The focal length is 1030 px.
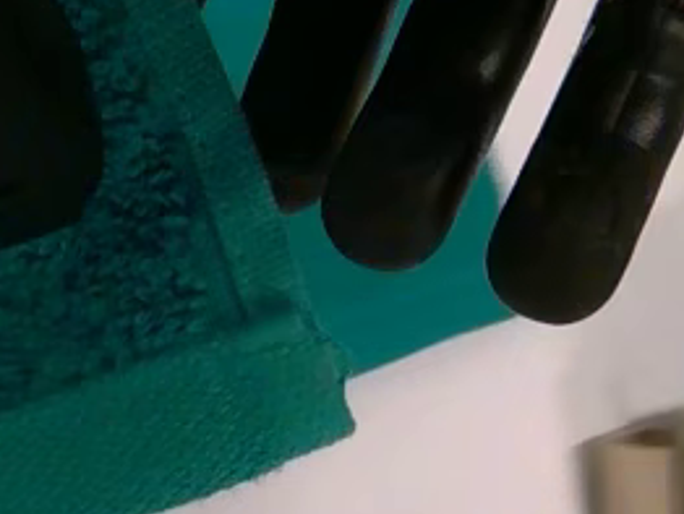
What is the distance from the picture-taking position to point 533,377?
1.142 ft

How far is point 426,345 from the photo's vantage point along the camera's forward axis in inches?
12.45

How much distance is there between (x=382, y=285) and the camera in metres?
0.306

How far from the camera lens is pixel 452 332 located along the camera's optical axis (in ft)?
1.066

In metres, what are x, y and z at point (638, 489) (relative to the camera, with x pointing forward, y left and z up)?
(0.333, -0.093, -0.074)

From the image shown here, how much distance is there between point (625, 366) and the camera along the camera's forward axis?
0.386 metres

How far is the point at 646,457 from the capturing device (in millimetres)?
335

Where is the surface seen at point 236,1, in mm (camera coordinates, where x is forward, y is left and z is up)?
(295, 31, 73)

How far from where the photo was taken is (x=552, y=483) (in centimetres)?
34.2

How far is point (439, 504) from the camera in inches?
12.02

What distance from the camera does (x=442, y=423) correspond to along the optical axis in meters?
0.314
